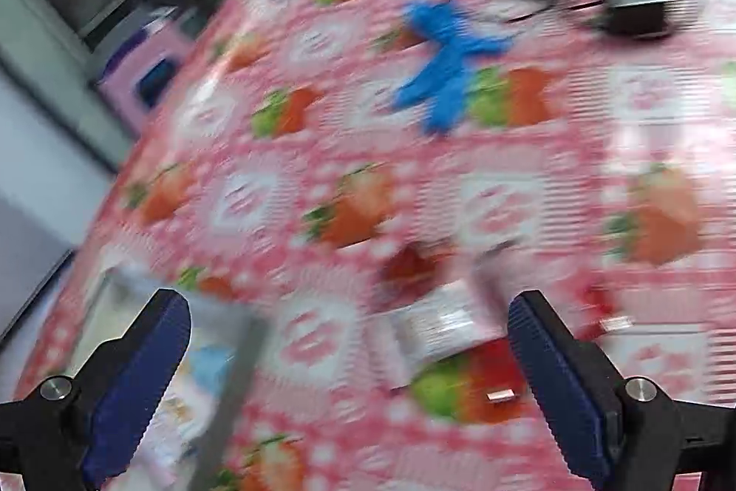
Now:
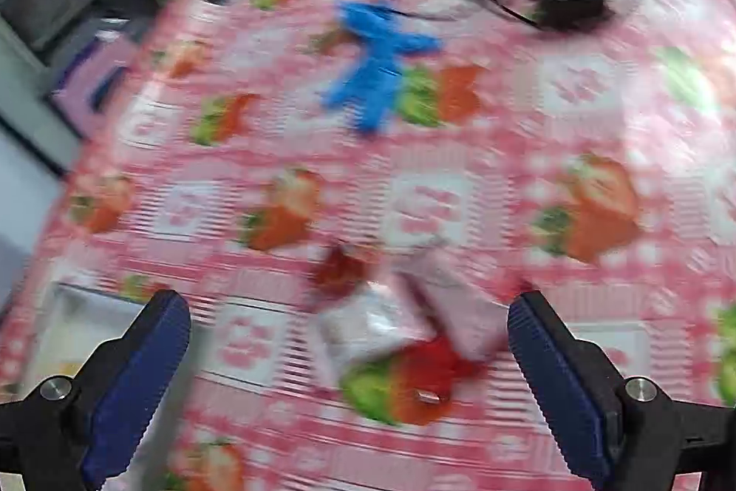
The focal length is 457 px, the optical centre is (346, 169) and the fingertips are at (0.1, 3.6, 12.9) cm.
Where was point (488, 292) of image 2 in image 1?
[558, 294]
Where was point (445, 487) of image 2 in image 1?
[511, 488]
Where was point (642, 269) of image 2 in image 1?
[703, 276]
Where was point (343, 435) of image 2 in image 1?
[411, 434]
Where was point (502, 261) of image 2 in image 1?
[573, 263]
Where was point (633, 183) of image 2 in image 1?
[696, 192]
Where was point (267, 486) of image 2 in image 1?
[328, 485]
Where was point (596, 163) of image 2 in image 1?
[661, 171]
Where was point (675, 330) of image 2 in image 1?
[731, 336]
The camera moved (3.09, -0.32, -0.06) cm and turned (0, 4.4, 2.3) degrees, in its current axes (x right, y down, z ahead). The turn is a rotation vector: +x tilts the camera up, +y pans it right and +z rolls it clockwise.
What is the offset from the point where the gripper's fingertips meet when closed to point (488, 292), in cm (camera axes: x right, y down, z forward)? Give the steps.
In image 1: (558, 294)
Lens distortion: too large to triangulate
Depth by eye ≈ 29.1 cm
Right of the camera ≈ 9.6 cm
Down from the camera ≈ 8.3 cm
From the fingertips = (right, down, depth) - fingertips = (9.6, 8.3, 29.1) - (0.1, 3.6, 12.9) = (9.5, 4.7, 16.2) cm
Would the fingertips close on that exact spot? no
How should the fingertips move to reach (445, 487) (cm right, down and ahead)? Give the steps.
In image 1: (511, 488)
Lens distortion: too large to triangulate
Depth by eye ≈ 22.4 cm
Right of the camera ≈ 6.0 cm
Down from the camera ≈ 19.4 cm
From the fingertips = (right, down, depth) - fingertips = (6.0, 19.4, 22.4) - (0.1, 3.6, 12.9) = (5.9, 15.8, 9.5) cm
Would the fingertips close on that exact spot? no
